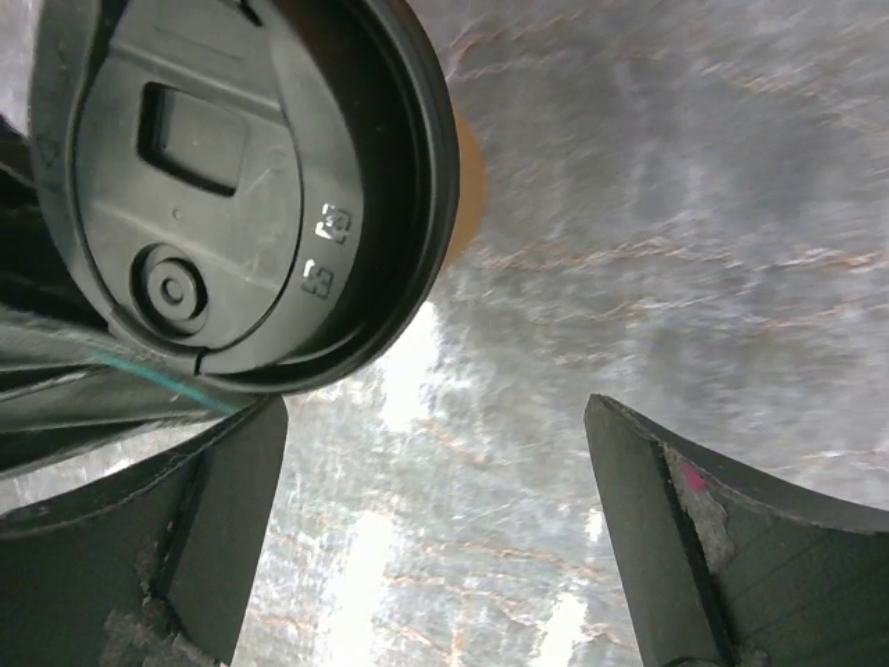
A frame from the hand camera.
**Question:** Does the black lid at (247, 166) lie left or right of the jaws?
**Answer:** left

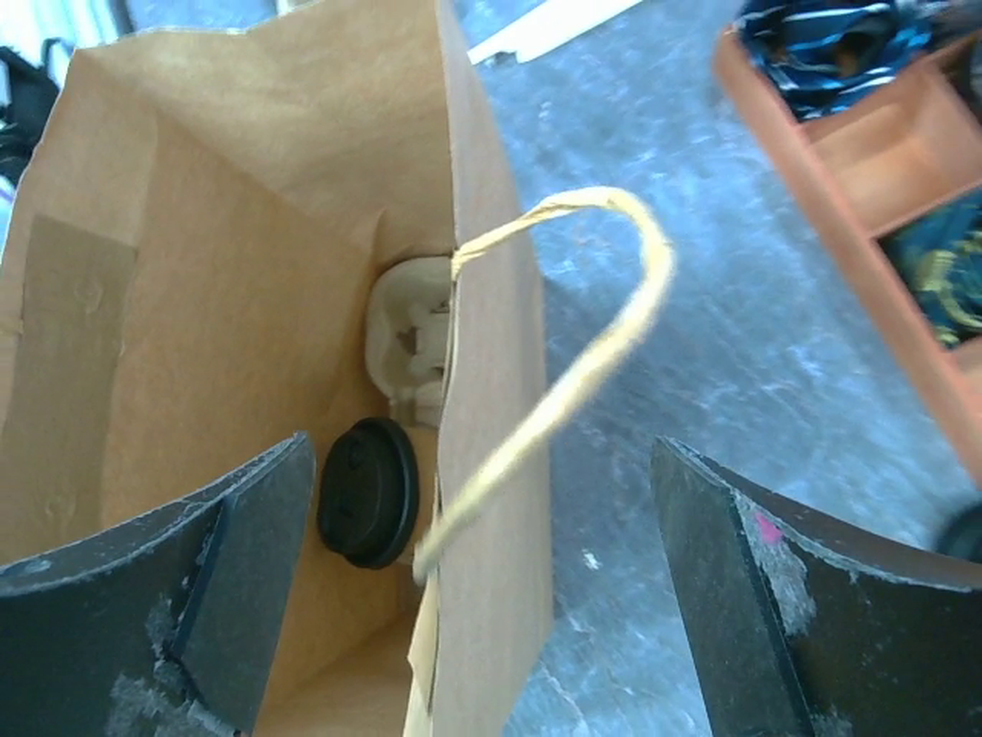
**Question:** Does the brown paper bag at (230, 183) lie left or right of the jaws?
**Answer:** left

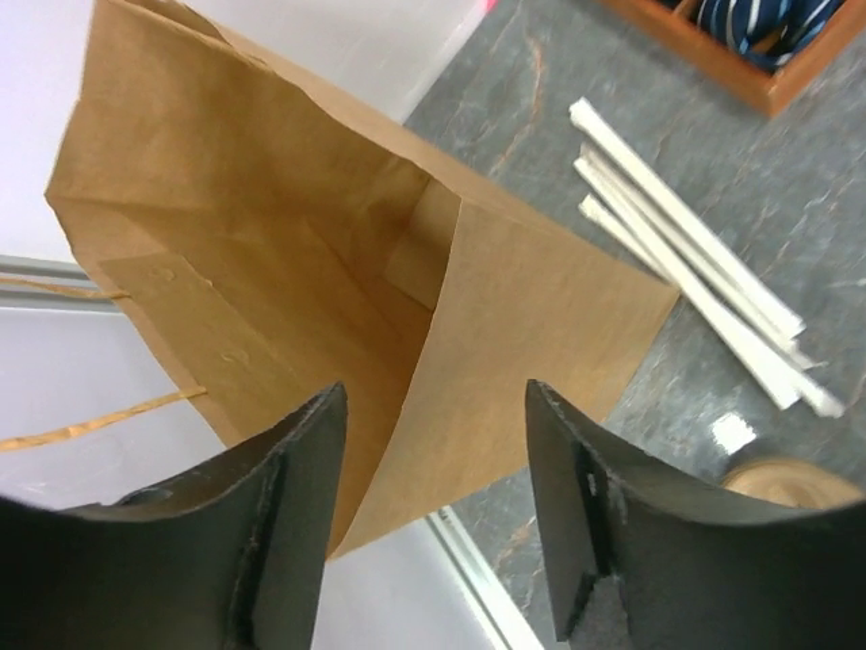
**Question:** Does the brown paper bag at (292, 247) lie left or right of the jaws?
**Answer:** left

